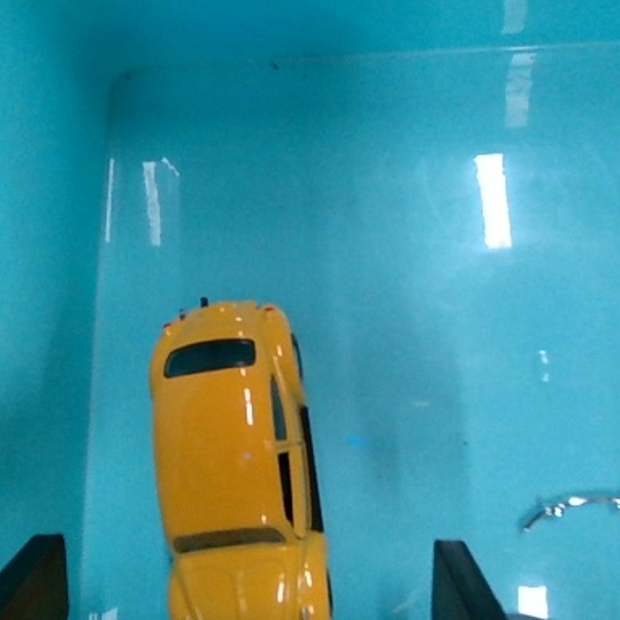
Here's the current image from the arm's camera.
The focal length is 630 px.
Is the target, the turquoise bin at (506,165), left or right of where the fingers are?
Right
Is the yellow beetle car at (236,472) within 0.01 metres of the gripper's line of approach? Return a boolean.
False
how far is the turquoise bin at (506,165) in front of gripper along the direction its pointing
[m]
Around 0.054 metres
Operator here: in the gripper camera, should I jog up or down to aim at the turquoise bin at (506,165)?
Up
